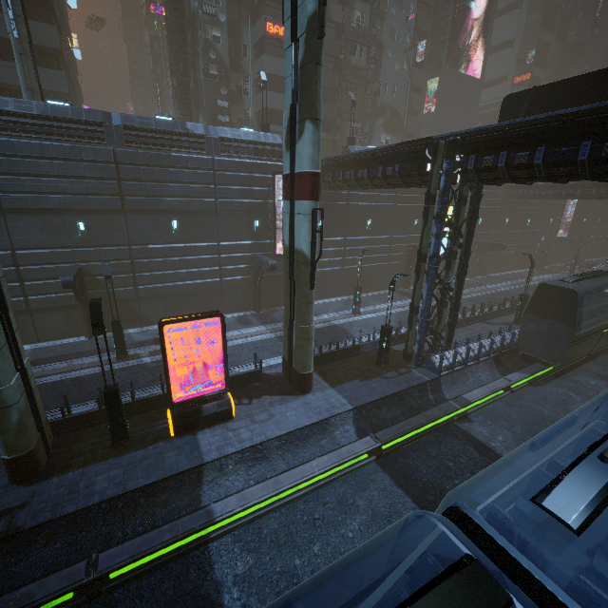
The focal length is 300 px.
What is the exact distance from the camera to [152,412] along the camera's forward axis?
13562 mm

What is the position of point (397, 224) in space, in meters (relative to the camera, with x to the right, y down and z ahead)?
(9.84, -8.34, 31.97)

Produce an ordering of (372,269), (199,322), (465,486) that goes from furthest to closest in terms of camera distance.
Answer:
(372,269), (199,322), (465,486)

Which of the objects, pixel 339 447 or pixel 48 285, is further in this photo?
pixel 48 285

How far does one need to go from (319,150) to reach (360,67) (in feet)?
118

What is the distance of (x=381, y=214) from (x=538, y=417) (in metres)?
21.5

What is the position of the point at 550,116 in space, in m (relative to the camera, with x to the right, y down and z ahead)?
(8.52, -6.49, 10.51)

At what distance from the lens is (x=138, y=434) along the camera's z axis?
12.3 m

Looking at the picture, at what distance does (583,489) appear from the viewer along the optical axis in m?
4.57

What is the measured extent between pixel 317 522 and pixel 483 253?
3858cm

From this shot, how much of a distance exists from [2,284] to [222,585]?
1117 centimetres

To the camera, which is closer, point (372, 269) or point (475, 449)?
point (475, 449)

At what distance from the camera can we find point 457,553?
482 centimetres

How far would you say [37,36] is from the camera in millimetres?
23531

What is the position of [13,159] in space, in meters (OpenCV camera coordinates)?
(-15.92, -7.95, 16.67)

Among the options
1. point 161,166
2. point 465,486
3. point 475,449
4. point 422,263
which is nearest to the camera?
point 465,486

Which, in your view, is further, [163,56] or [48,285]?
[163,56]

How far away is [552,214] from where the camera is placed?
46781mm

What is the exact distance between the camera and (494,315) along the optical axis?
25984 mm

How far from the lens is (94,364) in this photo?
56.8 ft

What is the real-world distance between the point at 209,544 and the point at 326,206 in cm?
2433

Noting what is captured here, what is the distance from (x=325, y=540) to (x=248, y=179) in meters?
22.2

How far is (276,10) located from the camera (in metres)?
29.5
